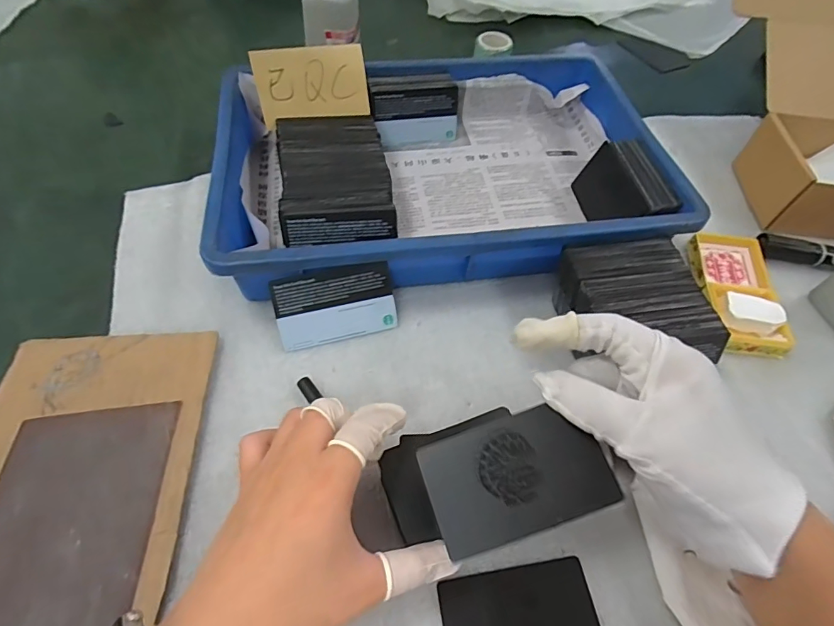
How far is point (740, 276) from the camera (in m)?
0.367
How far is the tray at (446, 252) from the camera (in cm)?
41.3
